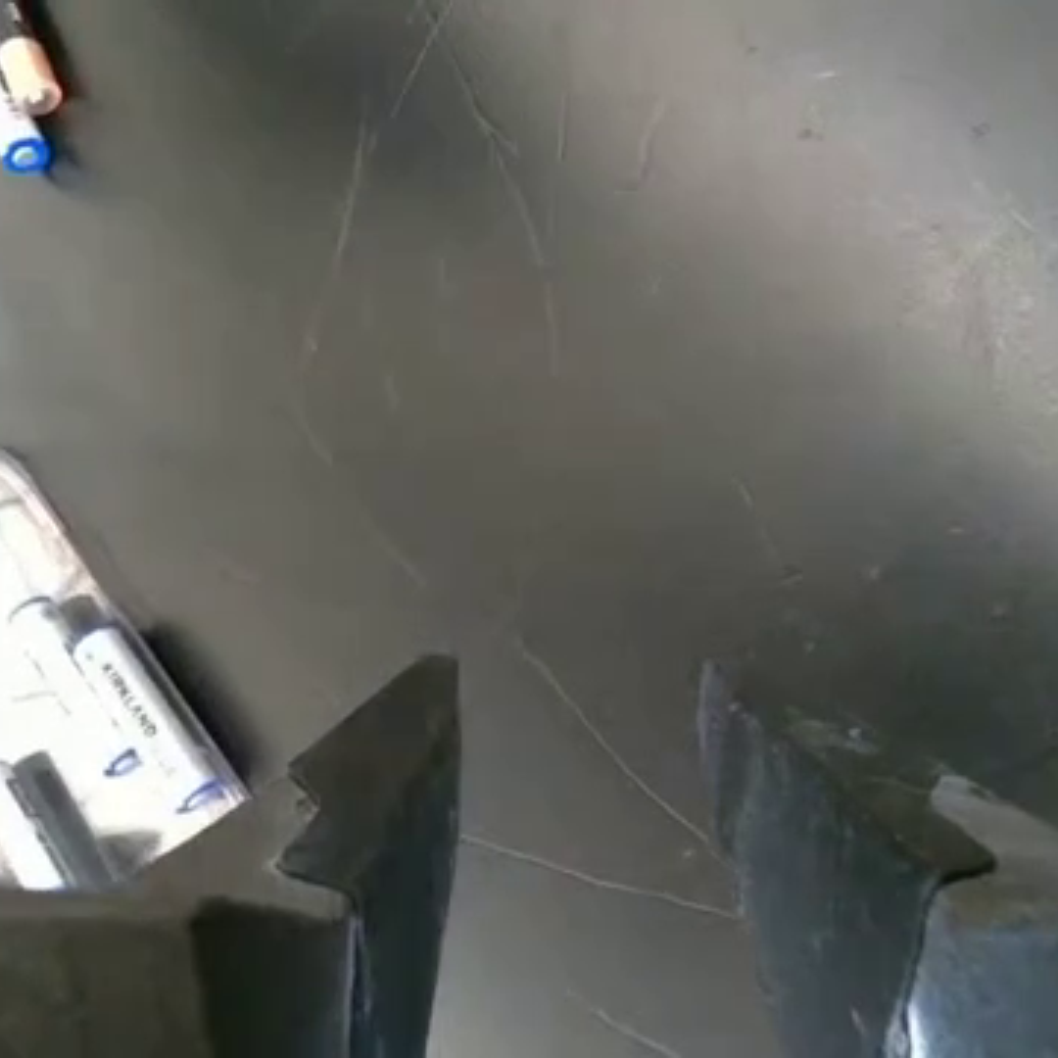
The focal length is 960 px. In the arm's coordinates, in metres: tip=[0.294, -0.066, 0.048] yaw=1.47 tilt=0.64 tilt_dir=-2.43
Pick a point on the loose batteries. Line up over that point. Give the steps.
Loose batteries: at (7, 69)
Spot straight below the gripper: (698, 663)
Offset right in the image ≈ -0.155 m
Offset up in the image ≈ 0.132 m
Image right, in the arm's axes = (cos(yaw), sin(yaw)) = (cos(1.47), sin(1.47)) = (0.101, 0.995)
Image up, in the arm's axes = (-sin(yaw), cos(yaw)) = (-0.995, 0.101)
Move = offset right × image right + offset up × image up = -0.155 × (0.101, 0.995) + 0.132 × (-0.995, 0.101) = (-0.147, -0.141) m
Target = tip + move = (0.294, -0.066) + (-0.147, -0.141) = (0.147, -0.207) m
Length of the move = √((-0.147)² + (-0.141)²) = 0.204 m
Lined up before the move (within 0.02 m)? 0.204 ≥ 0.02, so no
